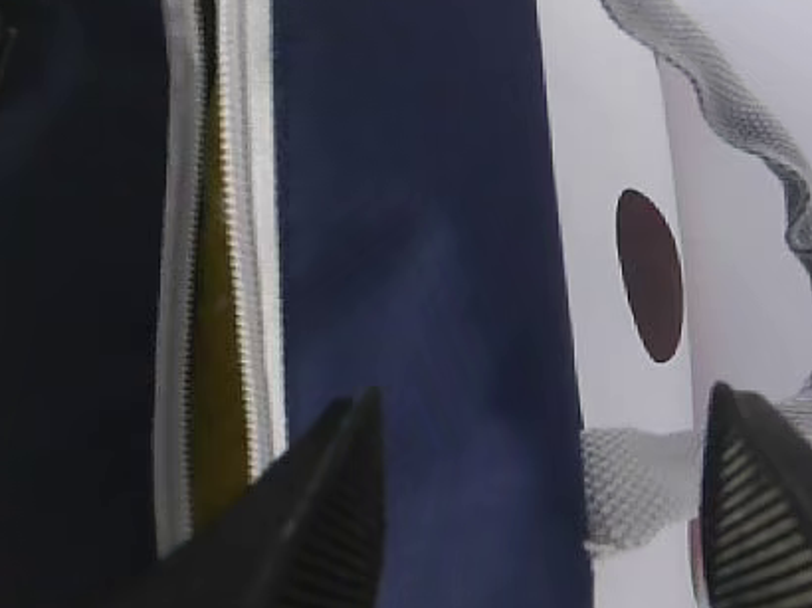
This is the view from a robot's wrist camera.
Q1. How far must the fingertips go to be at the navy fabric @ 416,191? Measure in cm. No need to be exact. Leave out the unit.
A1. 5

